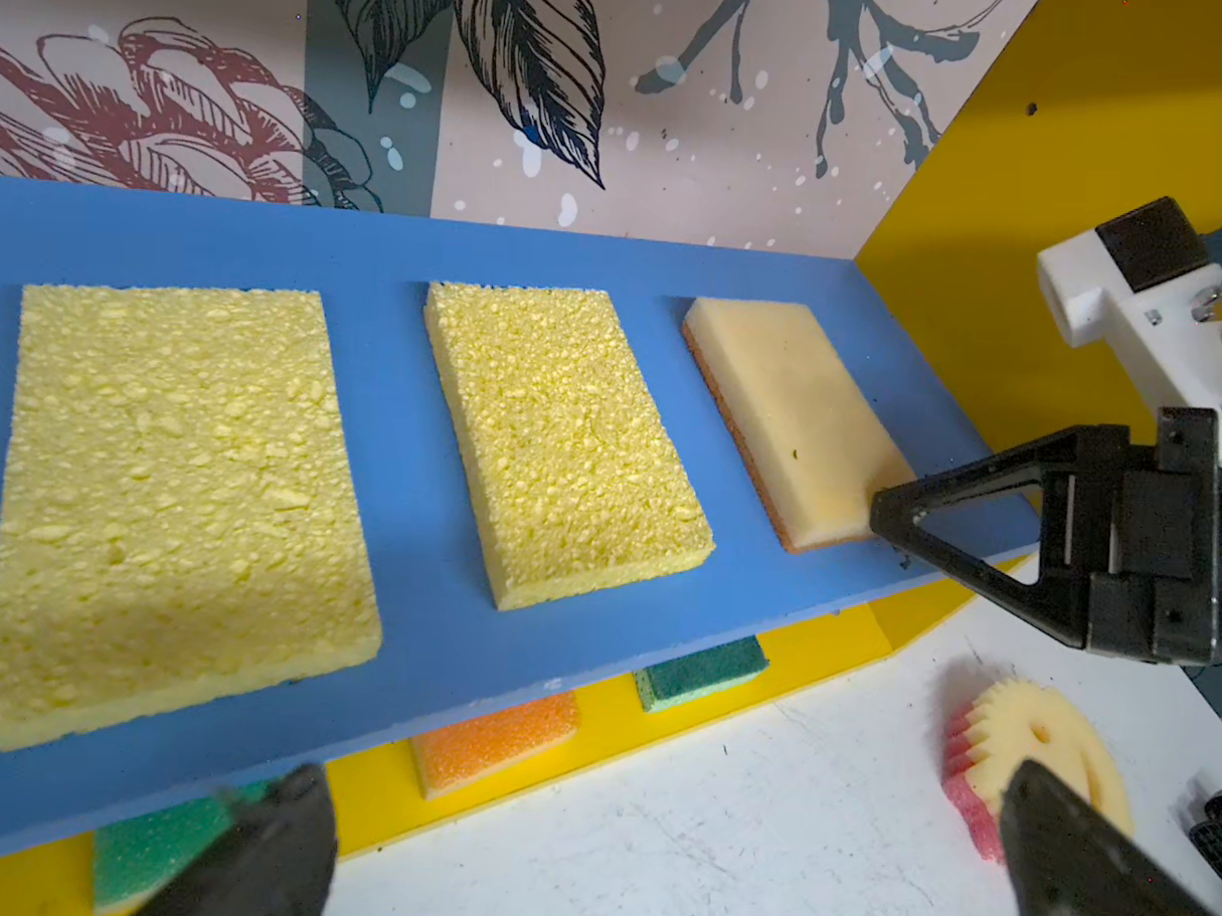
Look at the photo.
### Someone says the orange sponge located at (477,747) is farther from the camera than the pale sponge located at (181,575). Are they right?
yes

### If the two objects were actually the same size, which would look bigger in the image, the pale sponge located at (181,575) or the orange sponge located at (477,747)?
the pale sponge

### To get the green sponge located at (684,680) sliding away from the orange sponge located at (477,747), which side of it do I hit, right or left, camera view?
left

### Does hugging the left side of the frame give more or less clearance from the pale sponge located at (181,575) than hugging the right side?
less

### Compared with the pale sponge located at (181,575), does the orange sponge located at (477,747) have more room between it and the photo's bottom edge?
no

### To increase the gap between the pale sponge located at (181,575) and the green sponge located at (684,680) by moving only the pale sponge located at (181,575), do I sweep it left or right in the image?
left

